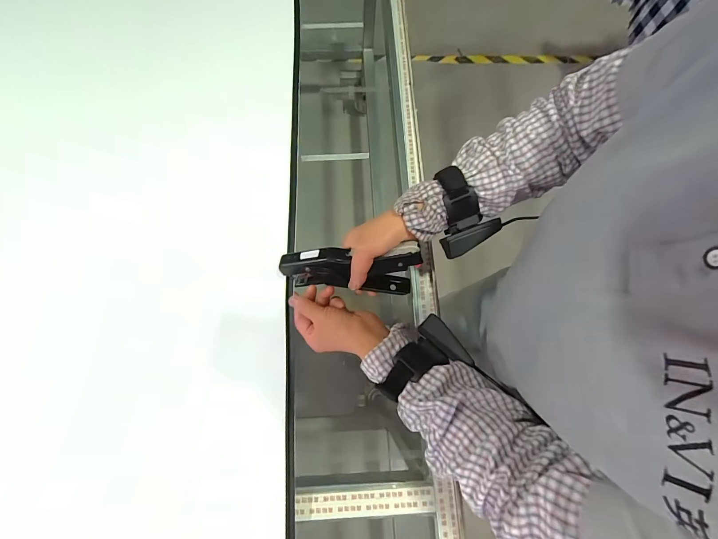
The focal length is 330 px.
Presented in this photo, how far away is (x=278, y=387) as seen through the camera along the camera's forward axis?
0.405m

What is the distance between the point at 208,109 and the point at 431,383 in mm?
1453

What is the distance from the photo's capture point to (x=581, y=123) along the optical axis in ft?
1.011

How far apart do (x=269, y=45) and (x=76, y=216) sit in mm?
967

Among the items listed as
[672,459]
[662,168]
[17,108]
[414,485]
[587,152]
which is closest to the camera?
[672,459]

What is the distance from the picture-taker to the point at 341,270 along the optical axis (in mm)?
403

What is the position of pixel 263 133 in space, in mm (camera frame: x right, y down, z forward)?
(-454, -643, 1557)

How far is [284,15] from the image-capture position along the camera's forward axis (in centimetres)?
109.6

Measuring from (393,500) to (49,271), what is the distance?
1611mm

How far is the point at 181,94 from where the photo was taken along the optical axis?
1.251 m

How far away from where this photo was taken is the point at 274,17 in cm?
109.2

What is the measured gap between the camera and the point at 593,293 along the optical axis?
21.4cm

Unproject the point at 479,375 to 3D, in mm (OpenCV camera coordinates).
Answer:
(124, 109, 339)

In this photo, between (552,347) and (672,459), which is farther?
(552,347)

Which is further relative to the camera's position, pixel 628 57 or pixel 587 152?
pixel 587 152

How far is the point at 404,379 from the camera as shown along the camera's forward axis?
12.93 inches

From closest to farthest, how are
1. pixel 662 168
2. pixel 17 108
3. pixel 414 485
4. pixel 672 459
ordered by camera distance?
1. pixel 672 459
2. pixel 662 168
3. pixel 414 485
4. pixel 17 108

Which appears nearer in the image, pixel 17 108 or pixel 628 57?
pixel 628 57

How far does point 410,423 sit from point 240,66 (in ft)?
4.521

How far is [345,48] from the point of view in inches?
47.87

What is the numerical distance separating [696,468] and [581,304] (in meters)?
0.097

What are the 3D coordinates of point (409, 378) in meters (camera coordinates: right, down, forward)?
(0.050, 0.109, 0.328)

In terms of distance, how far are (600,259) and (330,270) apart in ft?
0.885
